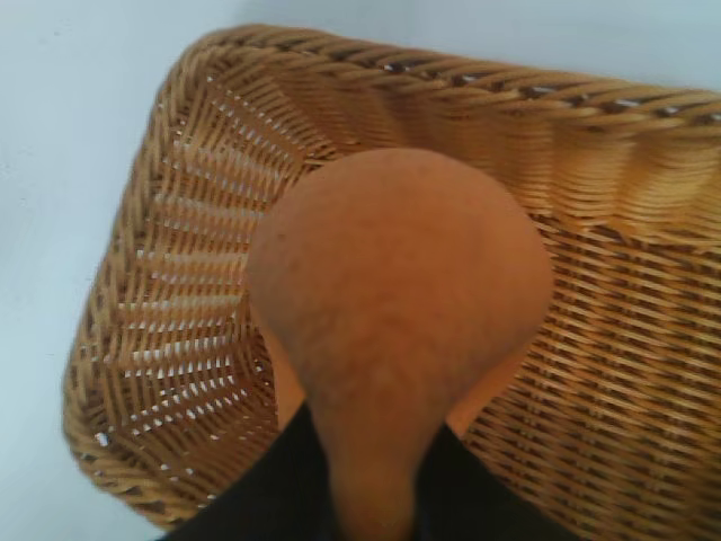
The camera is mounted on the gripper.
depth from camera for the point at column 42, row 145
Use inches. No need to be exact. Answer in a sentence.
The distance between the camera and the point at column 42, row 145 comes out to 15 inches.
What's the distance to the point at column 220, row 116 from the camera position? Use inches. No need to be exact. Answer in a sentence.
The z-distance from the camera to the point at column 220, row 116 is 10 inches.
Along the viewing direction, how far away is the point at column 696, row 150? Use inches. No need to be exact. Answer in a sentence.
The estimated depth of the point at column 696, row 150 from the camera is 7 inches.
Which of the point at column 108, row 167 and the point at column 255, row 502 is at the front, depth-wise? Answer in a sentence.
In the comparison between the point at column 108, row 167 and the point at column 255, row 502, the closer to the camera is the point at column 255, row 502.
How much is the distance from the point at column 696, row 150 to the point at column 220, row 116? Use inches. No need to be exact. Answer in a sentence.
A straight line from the point at column 696, row 150 to the point at column 220, row 116 would be 7 inches long.
